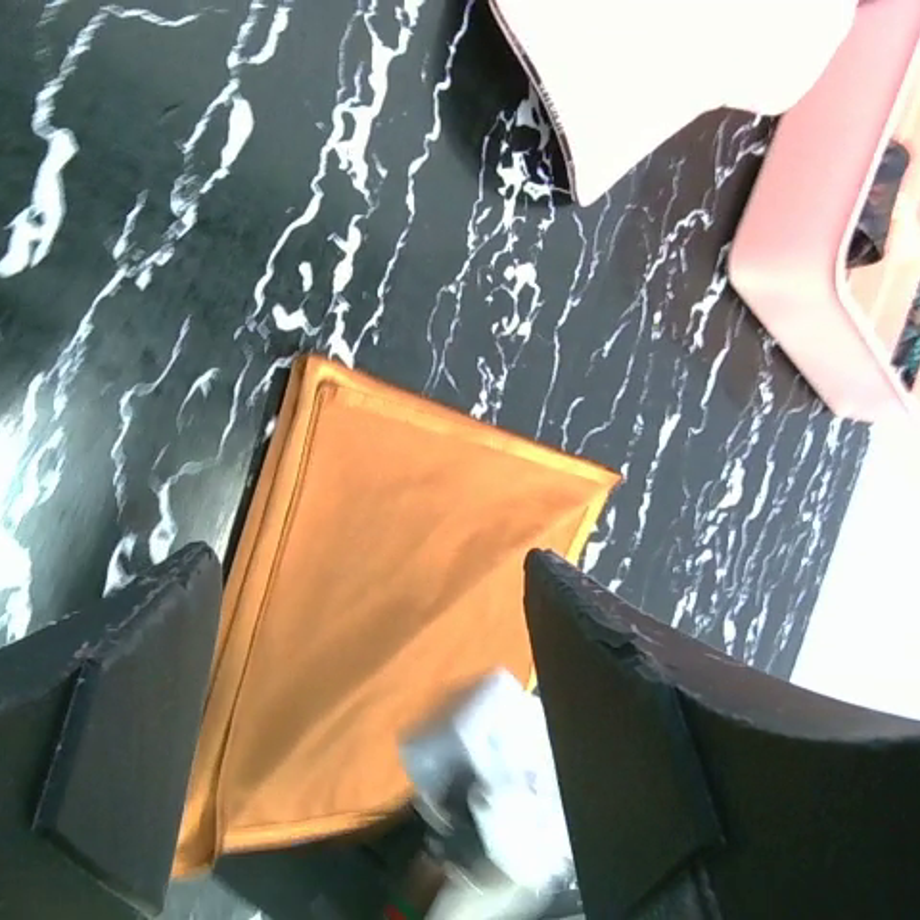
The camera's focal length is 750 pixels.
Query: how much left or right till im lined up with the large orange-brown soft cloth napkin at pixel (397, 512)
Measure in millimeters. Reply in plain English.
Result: Approximately 7 mm to the right.
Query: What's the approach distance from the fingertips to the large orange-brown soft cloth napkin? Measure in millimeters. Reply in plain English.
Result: 149 mm more.
